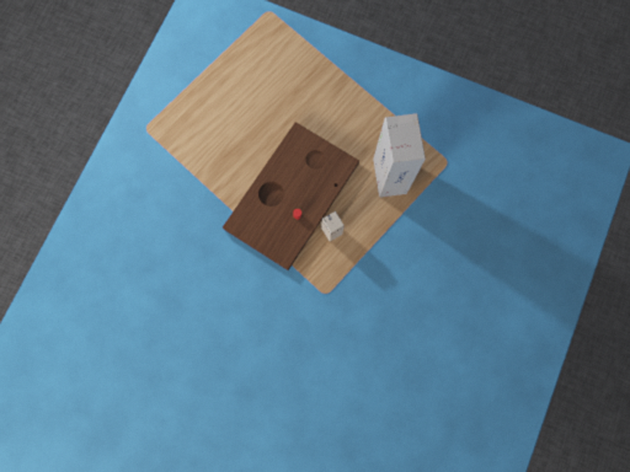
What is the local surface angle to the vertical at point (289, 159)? 90°
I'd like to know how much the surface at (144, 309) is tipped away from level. 0°
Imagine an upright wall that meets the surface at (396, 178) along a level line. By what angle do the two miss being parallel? 0°
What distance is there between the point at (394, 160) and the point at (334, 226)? 131 millimeters
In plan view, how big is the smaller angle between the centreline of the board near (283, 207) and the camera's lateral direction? 57°
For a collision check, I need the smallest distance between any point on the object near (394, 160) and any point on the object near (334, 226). 74 millimeters
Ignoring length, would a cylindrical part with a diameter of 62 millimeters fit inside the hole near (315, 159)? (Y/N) N
